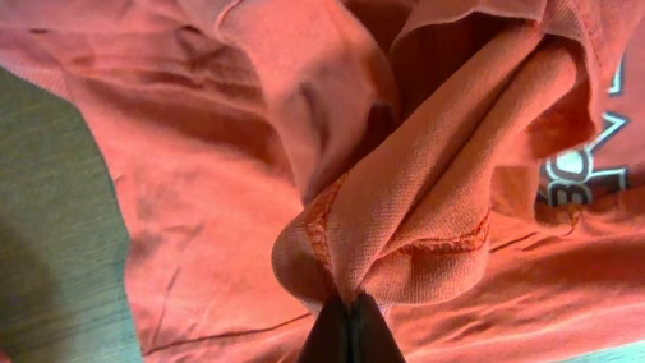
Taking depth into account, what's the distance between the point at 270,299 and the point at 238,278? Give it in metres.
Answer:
0.019 m or so.
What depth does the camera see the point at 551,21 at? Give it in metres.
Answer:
That's 0.129 m.
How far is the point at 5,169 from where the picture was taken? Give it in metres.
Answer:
Roughly 0.204 m from the viewpoint.
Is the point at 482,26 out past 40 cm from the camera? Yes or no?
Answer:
No
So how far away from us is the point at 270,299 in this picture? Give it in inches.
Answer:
Estimated at 8.2 in.
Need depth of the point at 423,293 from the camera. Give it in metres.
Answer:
Looks like 0.114 m.
